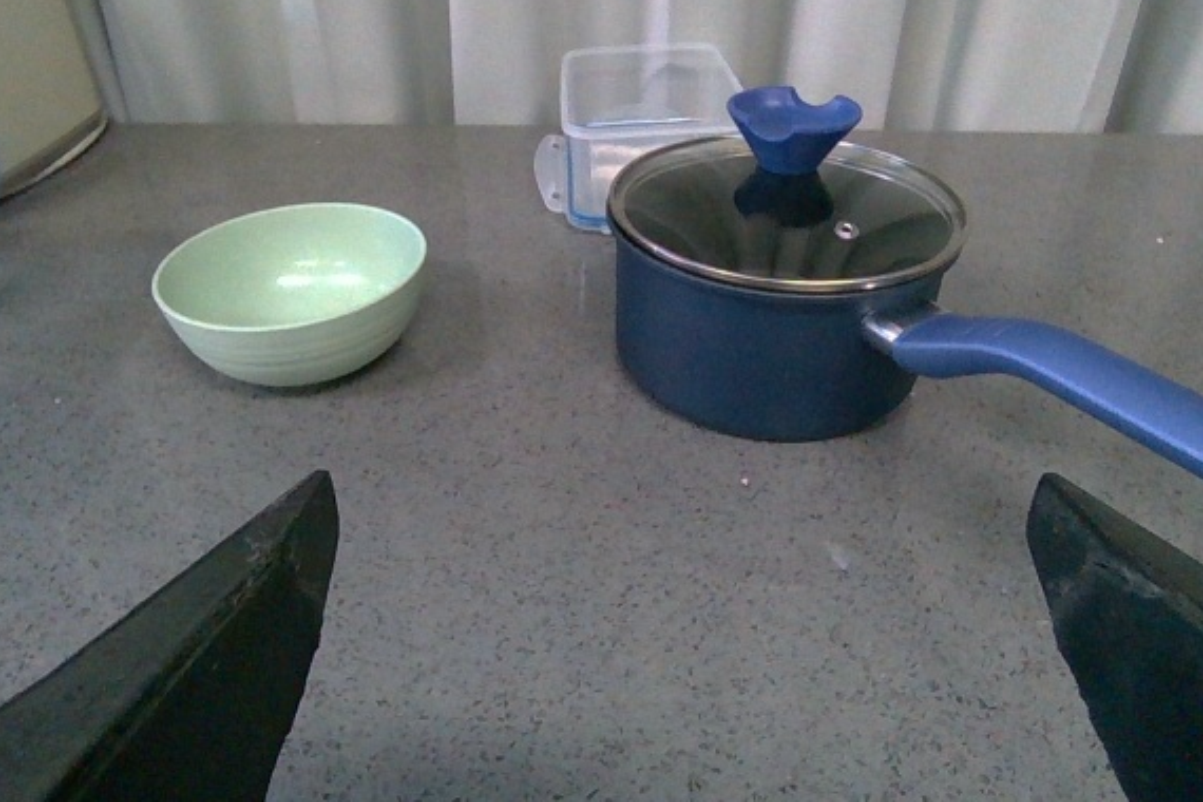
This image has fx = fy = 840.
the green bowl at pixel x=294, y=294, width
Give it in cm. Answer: 12.6 centimeters.
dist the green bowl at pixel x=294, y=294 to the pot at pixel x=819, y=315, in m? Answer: 0.302 meters.
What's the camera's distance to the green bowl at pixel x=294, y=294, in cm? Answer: 48.7 centimeters.
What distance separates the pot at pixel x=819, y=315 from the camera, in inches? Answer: 13.7 inches.
